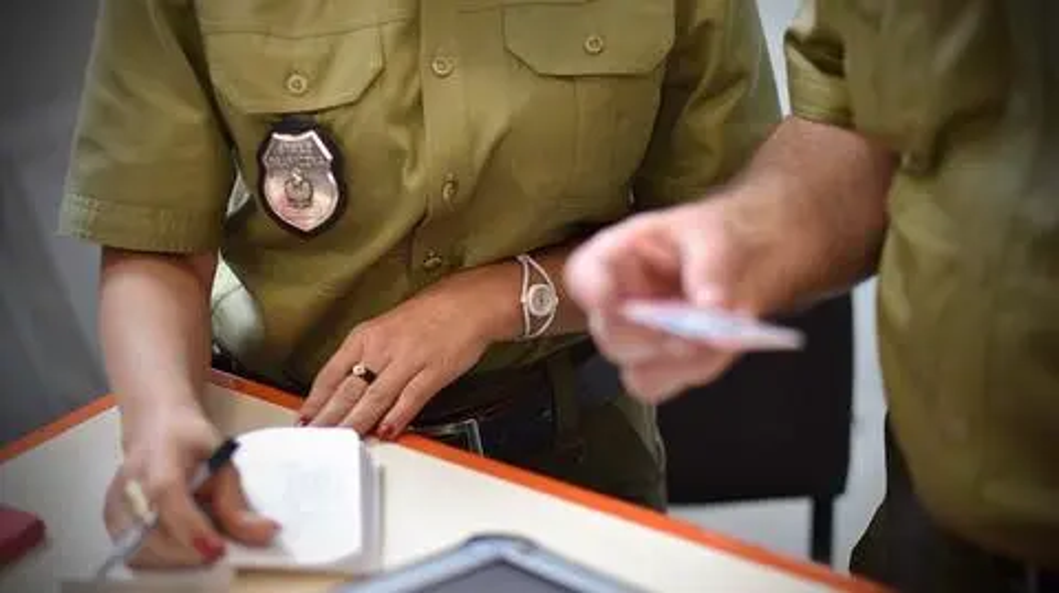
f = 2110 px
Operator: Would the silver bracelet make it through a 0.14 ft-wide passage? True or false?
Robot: true
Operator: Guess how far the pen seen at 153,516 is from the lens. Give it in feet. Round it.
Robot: 4 ft
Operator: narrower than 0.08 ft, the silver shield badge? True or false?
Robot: false
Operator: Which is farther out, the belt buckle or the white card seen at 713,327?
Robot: the belt buckle
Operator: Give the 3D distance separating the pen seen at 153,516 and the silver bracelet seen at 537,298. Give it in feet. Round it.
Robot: 1 ft
